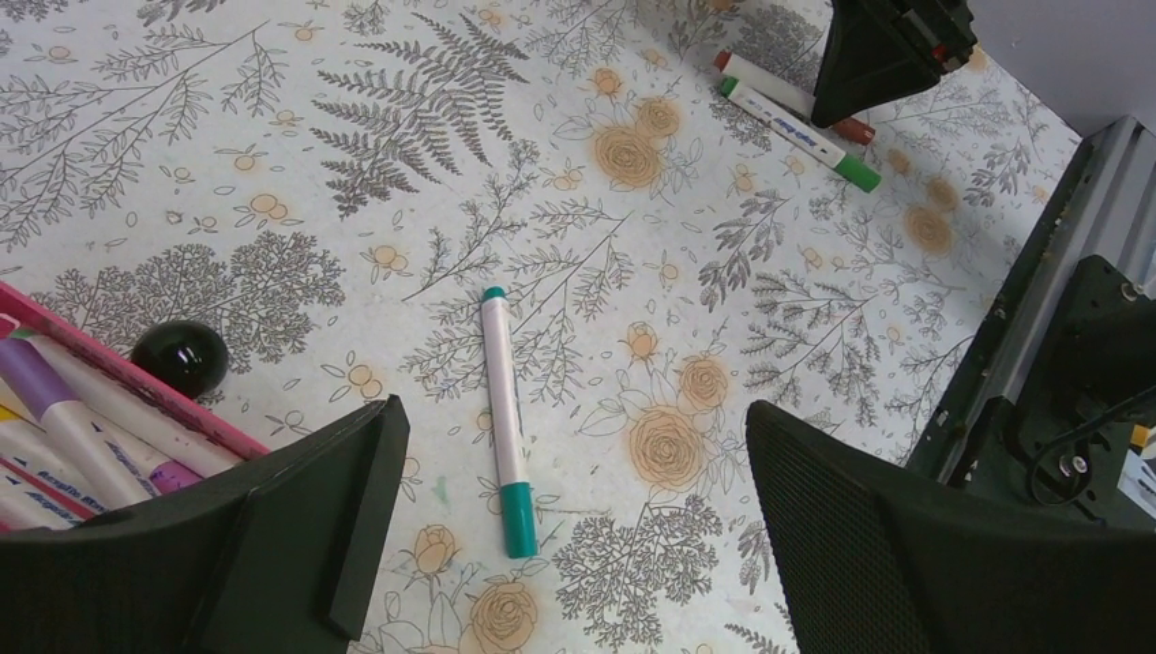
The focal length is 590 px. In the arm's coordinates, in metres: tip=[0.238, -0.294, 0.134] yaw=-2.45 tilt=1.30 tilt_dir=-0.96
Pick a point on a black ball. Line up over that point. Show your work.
Black ball: at (181, 357)
Spot straight below the gripper: (497, 483)
Gap right in the image ≈ -0.121 m
Gap up in the image ≈ 0.033 m
Image right, in the arm's axes = (cos(yaw), sin(yaw)) = (cos(-2.45), sin(-2.45)) = (-0.770, -0.638)
Image up, in the arm's axes = (-sin(yaw), cos(yaw)) = (0.638, -0.770)
Move = gap right * image right + gap up * image up = -0.121 * (-0.770, -0.638) + 0.033 * (0.638, -0.770) = (0.114, 0.052) m
Target = tip + move = (0.238, -0.294) + (0.114, 0.052) = (0.352, -0.242) m
Distance to move = sqrt(0.114^2 + 0.052^2) = 0.125 m
Lined up before the move (within 0.02 m)? 0.125 >= 0.02, so no
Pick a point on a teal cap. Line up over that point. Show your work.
Teal cap: at (518, 522)
Spot straight below the gripper: (497, 483)
Gap right in the image ≈ 0.010 m
Gap up in the image ≈ -0.016 m
Image right, in the arm's axes = (cos(yaw), sin(yaw)) = (cos(-2.45), sin(-2.45)) = (-0.770, -0.638)
Image up, in the arm's axes = (-sin(yaw), cos(yaw)) = (0.638, -0.770)
Move = gap right * image right + gap up * image up = 0.010 * (-0.770, -0.638) + (-0.016) * (0.638, -0.770) = (-0.018, 0.006) m
Target = tip + move = (0.238, -0.294) + (-0.018, 0.006) = (0.220, -0.288) m
Distance to move = sqrt((-0.018)^2 + 0.006^2) = 0.019 m
Lined up before the move (within 0.02 m)? 0.019 < 0.02, so yes
